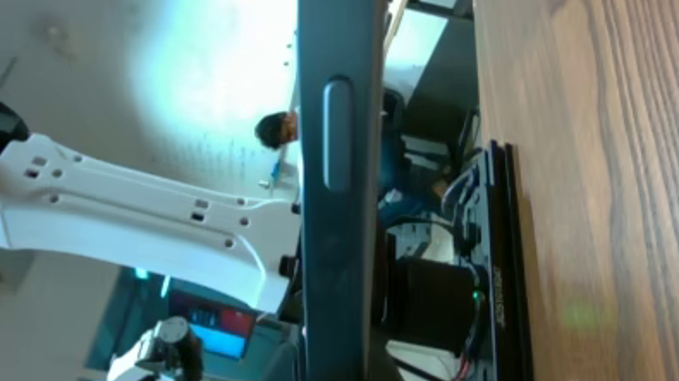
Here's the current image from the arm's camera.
> In this picture, how far from the camera is the surface at (370,174)? Roughly is fine. Say it as you would aloud.
Sixty-three millimetres.
> Which is nearer in depth, the surface at (21,134) or the surface at (477,273)?
The surface at (21,134).
> The surface at (456,21) is how far from the camera? Roughly is fine. Say it as you would aloud.
Two thousand two hundred thirty-four millimetres.
> depth check: the surface at (507,162) vs the surface at (165,134), which is farther
The surface at (165,134).
> What's the depth of the surface at (76,6) in this frame? Roughly is fine. Say it as you would aloud.
Two thousand eight hundred ninety millimetres.
> Not the pixel distance, the real one: how far is the surface at (507,162) from the surface at (370,174)? Roughly is fine. Say it as you would aloud.
Four hundred nineteen millimetres.
> how far is it the surface at (477,273) to the surface at (456,21)
Roughly is fine. Say it as you would aloud.
Two thousand twelve millimetres.
